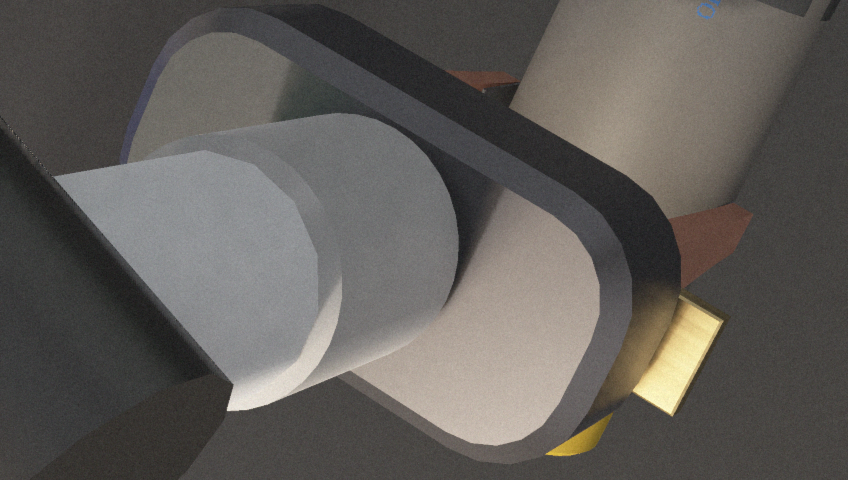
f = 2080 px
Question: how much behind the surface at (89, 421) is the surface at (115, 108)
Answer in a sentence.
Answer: From the viewpoint, the surface at (115, 108) is farther than the surface at (89, 421) by approximately 55.4 cm.

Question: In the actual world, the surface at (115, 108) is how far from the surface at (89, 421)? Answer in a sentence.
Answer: Going straight from the surface at (115, 108) to the surface at (89, 421) covers 56.4 cm.

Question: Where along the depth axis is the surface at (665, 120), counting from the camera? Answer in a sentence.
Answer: Judging by eye, the surface at (665, 120) is 48.4 cm from the camera.

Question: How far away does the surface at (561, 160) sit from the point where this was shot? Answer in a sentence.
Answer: The estimated depth of the surface at (561, 160) from the camera is 38.5 cm.

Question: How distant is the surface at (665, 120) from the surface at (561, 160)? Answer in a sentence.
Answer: Measured point to point, the surface at (561, 160) and the surface at (665, 120) are 10.4 cm apart.

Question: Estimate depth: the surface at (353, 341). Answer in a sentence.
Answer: Judging by eye, the surface at (353, 341) is 34.3 cm from the camera.

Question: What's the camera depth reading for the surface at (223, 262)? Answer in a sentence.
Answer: Along the camera's viewing axis, the surface at (223, 262) is 30.4 cm out.

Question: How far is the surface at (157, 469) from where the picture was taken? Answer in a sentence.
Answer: Measured from the camera, the surface at (157, 469) is 27.9 cm away.

